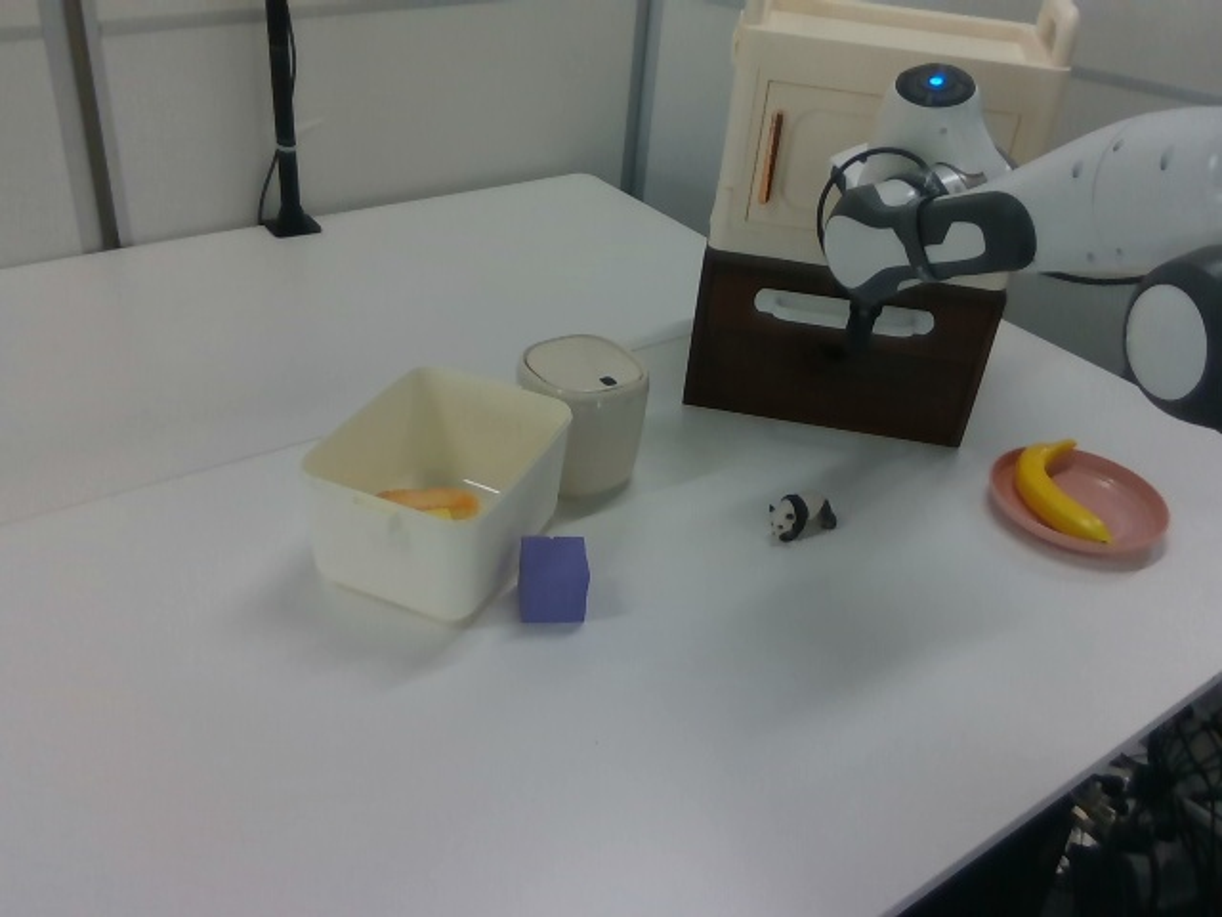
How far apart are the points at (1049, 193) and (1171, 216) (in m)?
0.107
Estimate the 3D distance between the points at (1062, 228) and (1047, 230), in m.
0.012
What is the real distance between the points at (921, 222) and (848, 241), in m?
0.093
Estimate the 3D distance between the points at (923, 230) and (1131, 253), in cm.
17.8
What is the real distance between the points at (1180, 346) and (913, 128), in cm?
43.6
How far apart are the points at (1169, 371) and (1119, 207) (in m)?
0.153
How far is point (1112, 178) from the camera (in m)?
0.767
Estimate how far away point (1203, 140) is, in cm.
70.8
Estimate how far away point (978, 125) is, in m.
1.014
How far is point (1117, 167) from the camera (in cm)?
76.4
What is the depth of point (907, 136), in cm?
102.9
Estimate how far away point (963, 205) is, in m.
0.872
